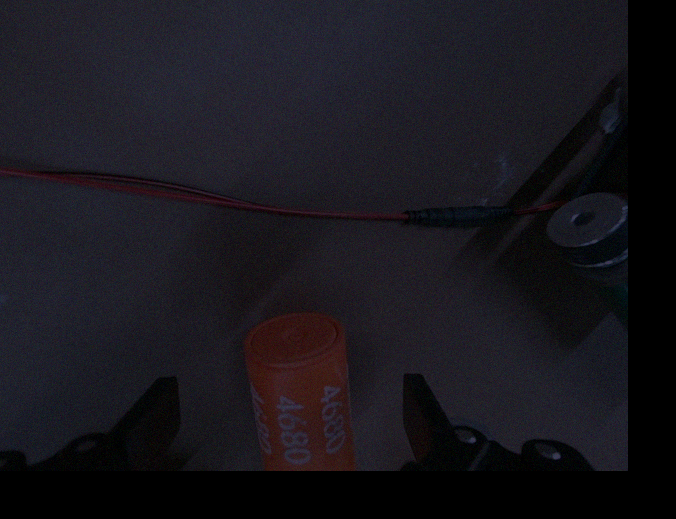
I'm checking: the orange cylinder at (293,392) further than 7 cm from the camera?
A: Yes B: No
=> A
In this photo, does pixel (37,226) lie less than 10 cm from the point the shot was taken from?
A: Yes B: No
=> B
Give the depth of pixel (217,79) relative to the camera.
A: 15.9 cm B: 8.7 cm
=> A
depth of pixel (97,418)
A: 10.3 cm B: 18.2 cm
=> B
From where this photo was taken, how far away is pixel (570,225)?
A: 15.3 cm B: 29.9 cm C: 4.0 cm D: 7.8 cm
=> A
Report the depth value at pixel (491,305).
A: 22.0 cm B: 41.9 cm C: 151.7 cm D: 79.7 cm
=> A
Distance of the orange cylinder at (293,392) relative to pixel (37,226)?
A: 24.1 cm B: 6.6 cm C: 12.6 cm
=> C
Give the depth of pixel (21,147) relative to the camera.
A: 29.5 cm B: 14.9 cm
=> B
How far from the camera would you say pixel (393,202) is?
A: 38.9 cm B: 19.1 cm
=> B
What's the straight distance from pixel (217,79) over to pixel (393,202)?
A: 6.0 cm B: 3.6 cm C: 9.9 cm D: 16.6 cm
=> C
